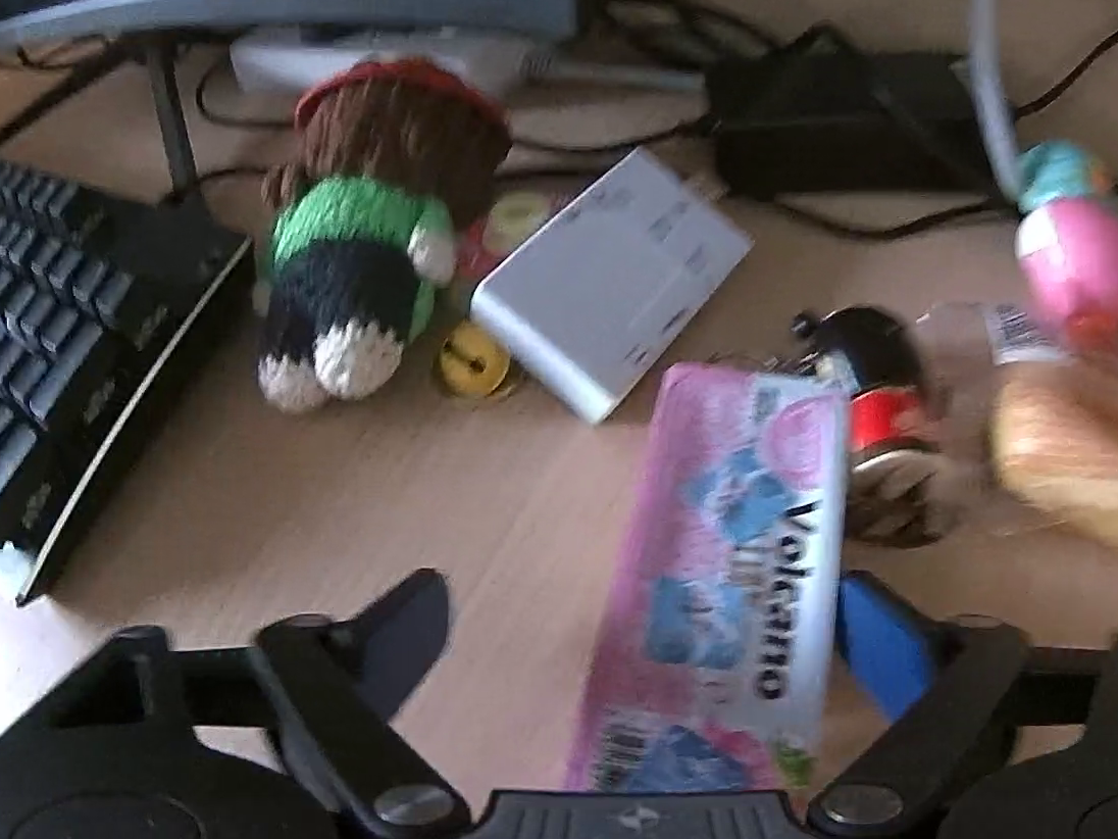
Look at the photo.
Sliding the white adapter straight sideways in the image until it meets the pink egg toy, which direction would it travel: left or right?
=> right
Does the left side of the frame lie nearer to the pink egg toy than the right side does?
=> no
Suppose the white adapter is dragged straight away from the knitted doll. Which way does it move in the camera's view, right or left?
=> right
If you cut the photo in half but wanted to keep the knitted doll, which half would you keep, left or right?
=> left
